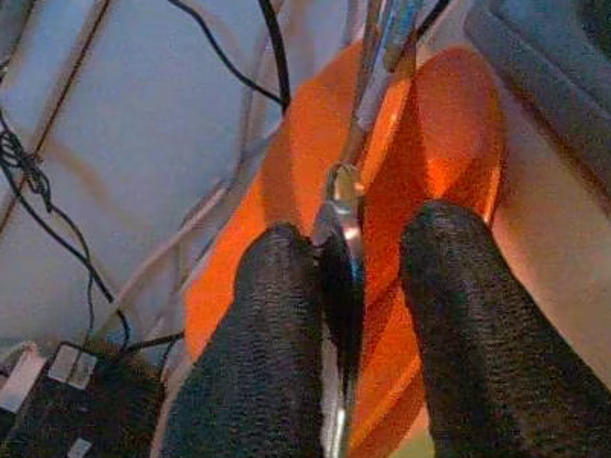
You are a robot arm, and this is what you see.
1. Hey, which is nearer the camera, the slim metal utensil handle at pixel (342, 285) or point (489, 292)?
Point (489, 292).
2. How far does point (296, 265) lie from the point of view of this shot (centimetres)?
9.0 cm.
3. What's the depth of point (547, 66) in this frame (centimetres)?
25.9 cm.
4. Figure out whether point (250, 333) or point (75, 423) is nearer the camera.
Point (250, 333).
